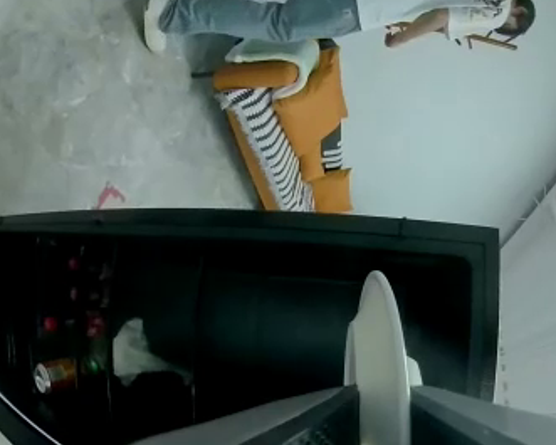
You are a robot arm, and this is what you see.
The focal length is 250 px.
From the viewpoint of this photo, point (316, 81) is 1.3 meters away.
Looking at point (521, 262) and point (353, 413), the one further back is point (521, 262).
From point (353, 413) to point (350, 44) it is 1.9 meters.
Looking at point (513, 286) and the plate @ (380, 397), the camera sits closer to the plate @ (380, 397).
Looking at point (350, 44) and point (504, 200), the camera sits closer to point (350, 44).
